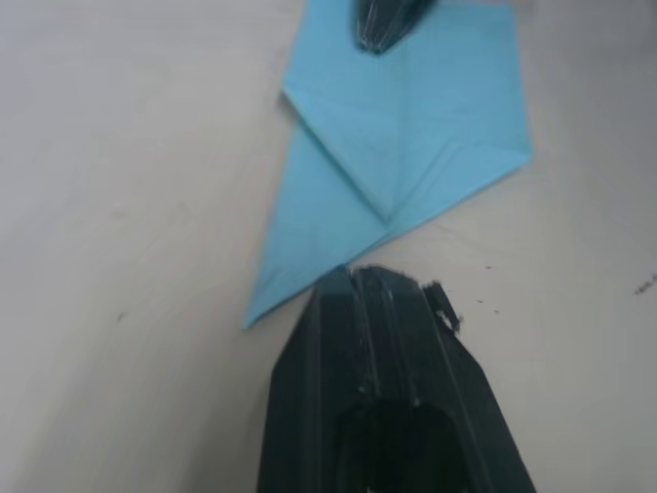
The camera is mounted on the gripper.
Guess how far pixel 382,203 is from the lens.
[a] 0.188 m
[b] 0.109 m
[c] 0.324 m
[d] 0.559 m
[b]
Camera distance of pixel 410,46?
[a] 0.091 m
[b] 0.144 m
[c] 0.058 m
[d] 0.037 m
[b]
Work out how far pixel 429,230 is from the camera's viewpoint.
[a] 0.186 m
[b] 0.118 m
[b]
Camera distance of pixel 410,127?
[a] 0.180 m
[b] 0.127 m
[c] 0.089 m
[b]
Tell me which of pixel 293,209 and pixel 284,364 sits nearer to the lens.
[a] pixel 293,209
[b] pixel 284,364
[b]
